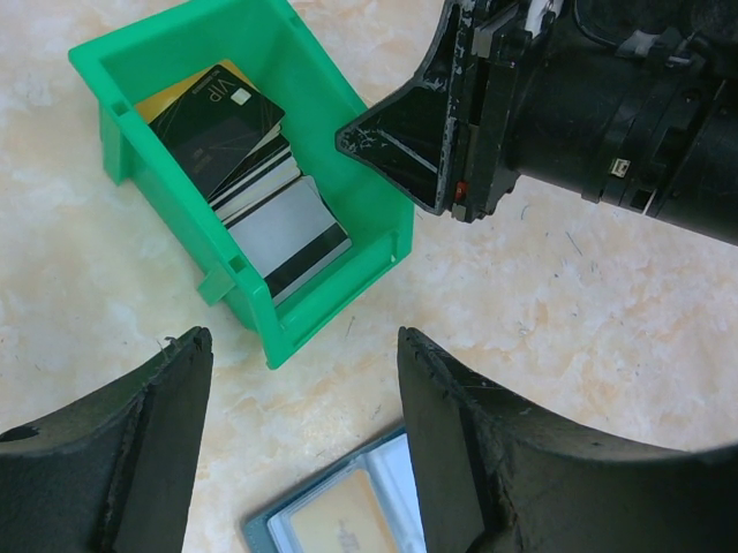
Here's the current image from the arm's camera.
Which side of the black VIP card at (x=215, y=123) would you tap to send it away from the middle of the picture, right or left?
right
In a 1x2 grid whose cells are indexed by decreasing x, which cell contains the green bin at (x=137, y=60), column 1 or column 0?
column 1
